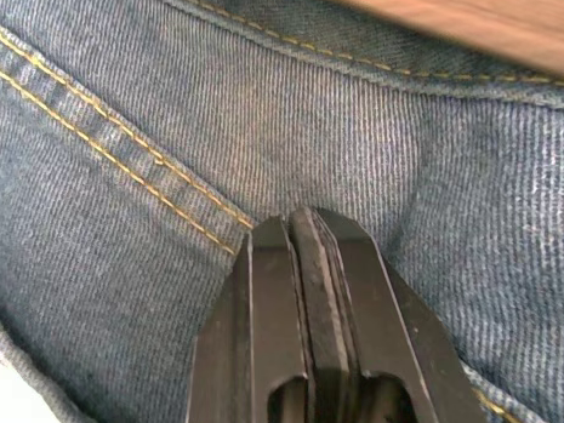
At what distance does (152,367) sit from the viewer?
92 mm

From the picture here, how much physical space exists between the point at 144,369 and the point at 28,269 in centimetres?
3.3

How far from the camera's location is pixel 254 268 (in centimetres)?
6.9

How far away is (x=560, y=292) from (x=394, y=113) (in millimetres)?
44

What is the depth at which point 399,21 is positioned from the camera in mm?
87

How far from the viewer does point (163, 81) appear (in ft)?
0.34

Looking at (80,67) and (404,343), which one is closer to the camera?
(404,343)

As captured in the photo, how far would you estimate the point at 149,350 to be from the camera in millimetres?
93

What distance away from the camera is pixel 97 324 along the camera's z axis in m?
0.09

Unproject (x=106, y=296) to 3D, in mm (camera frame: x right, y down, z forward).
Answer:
(-35, 17, 95)

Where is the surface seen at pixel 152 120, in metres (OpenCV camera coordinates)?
(-0.029, -0.020, 0.104)

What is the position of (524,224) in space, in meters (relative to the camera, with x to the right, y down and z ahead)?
(0.039, 0.002, 0.078)

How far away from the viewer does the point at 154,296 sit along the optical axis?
9.5cm

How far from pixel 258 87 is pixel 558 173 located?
59 mm

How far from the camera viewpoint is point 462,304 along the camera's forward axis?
8.3 cm

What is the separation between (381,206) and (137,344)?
56 millimetres

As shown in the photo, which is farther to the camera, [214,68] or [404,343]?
[214,68]

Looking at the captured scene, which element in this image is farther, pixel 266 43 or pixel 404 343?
pixel 266 43

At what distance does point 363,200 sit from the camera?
9.7cm

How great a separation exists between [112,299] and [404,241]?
0.06 metres
